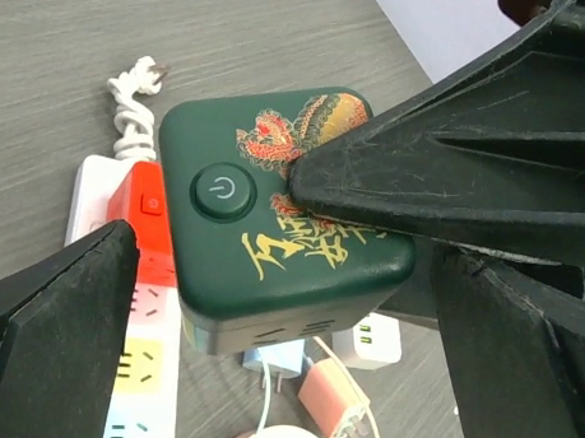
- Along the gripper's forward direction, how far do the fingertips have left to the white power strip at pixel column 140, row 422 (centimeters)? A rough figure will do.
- 2 centimeters
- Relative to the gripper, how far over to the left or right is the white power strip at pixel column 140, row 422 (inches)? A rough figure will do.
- 4 inches to the left
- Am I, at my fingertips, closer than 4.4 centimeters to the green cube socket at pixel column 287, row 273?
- yes
